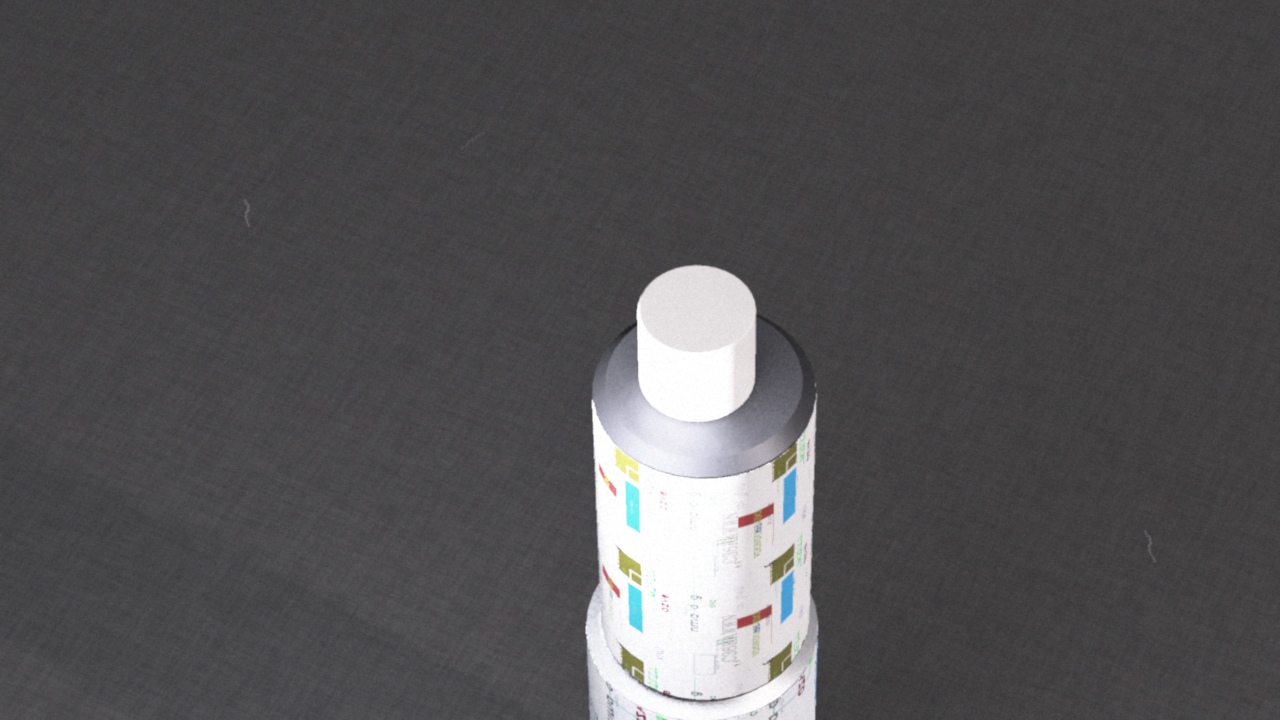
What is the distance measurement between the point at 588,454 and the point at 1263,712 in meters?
0.279

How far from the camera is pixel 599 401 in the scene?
1.129 metres

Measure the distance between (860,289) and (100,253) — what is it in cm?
31.0

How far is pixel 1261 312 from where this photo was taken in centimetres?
153.8

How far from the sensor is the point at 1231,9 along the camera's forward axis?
1646 millimetres

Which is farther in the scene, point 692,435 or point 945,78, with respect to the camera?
point 945,78

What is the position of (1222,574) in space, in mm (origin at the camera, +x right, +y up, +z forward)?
(221, -81, 1456)

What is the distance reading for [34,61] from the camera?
163.8 cm

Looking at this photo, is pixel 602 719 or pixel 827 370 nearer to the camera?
pixel 602 719

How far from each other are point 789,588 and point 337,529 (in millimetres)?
342

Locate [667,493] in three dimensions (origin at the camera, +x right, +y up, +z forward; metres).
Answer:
(0.008, -0.039, 1.122)

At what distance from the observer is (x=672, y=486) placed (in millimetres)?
1118

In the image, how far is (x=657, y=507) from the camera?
44.45 inches

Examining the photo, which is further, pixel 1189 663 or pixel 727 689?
pixel 1189 663

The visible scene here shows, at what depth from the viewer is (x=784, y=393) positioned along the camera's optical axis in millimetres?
1127

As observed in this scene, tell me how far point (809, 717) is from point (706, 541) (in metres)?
0.131

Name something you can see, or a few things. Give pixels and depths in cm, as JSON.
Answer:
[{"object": "can", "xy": [706, 525], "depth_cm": 113.1}]

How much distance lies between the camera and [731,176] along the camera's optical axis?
1589 mm
